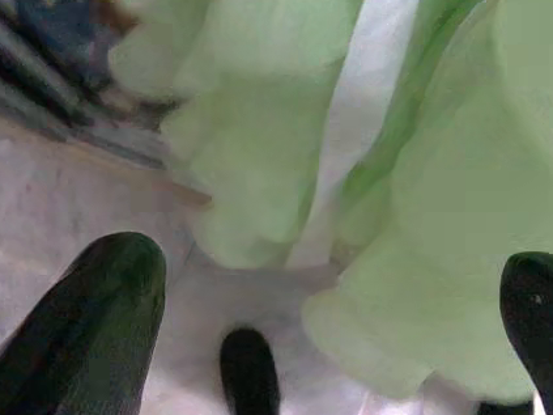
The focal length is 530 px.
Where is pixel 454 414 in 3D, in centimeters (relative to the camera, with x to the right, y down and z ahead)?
(23.3, 27.2, 67.3)

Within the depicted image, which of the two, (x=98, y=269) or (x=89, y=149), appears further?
(x=89, y=149)

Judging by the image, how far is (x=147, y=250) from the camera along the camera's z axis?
0.096m

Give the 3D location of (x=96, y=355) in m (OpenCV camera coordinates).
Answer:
(-0.023, 0.019, 0.069)

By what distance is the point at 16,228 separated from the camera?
27.51 inches

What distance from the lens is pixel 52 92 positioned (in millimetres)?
512

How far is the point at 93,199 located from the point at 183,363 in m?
0.240

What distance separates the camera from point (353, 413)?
66.3 centimetres

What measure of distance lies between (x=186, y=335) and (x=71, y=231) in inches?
7.90

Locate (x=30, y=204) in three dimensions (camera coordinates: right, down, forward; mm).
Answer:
(-316, -2, 699)

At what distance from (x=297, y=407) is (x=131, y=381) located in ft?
2.089

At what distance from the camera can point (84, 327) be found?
0.069 m

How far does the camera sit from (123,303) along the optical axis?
80 millimetres

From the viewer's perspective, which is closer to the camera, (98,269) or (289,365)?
(98,269)

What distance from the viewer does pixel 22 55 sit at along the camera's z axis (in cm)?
44.4

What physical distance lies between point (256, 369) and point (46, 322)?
61.5cm

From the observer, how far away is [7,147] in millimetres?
705

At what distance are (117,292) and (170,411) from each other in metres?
0.653

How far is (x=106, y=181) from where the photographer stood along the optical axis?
69.9 cm
